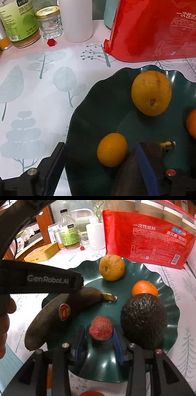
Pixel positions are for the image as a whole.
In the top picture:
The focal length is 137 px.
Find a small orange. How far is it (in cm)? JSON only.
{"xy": [112, 152], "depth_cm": 12.8}
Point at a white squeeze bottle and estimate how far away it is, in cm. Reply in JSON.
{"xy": [76, 17], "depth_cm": 20.4}
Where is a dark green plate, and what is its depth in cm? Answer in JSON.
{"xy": [100, 104], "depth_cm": 16.5}
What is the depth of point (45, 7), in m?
0.217
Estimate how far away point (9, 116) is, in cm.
17.4
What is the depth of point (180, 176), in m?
0.067
